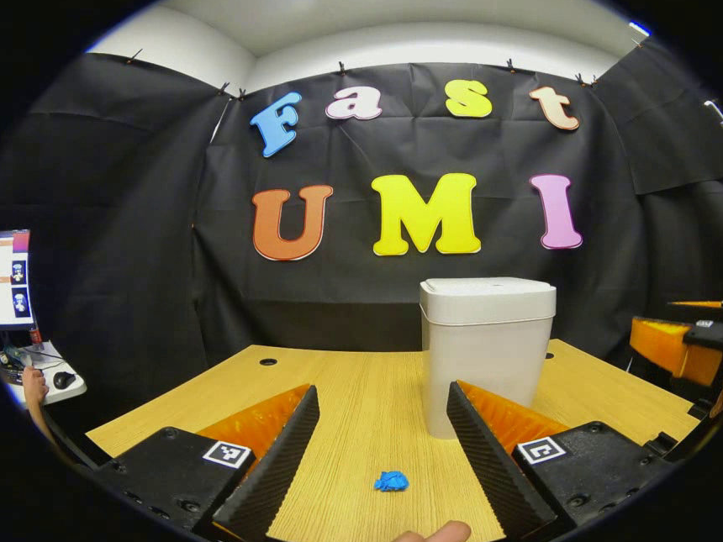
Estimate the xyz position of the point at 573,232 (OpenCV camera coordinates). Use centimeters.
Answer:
(69.2, -15.1, 67.5)

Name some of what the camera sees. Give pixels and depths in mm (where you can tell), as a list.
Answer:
- lit screen [9,280]
- cluttered side desk [65,393]
- wooden counter [365,405]: 445 mm
- white bin [487,349]: 282 mm

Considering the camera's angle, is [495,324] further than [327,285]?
No

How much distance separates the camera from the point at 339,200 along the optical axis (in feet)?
2.696

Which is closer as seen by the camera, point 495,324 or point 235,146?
point 495,324

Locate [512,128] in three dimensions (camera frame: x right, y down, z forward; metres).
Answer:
(0.521, -0.584, 0.722)

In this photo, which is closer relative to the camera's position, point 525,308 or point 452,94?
point 525,308

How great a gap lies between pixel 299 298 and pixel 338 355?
0.751 feet

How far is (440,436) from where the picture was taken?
316 millimetres

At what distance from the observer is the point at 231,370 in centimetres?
58.6

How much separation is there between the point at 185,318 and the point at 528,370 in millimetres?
1011

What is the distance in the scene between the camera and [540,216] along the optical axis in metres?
0.710

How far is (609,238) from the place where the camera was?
2.000ft

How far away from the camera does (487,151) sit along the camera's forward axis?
2.462 feet

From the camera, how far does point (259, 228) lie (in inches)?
33.15

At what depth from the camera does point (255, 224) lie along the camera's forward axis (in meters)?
0.844

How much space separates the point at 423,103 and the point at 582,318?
1031 millimetres

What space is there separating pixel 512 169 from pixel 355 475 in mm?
980
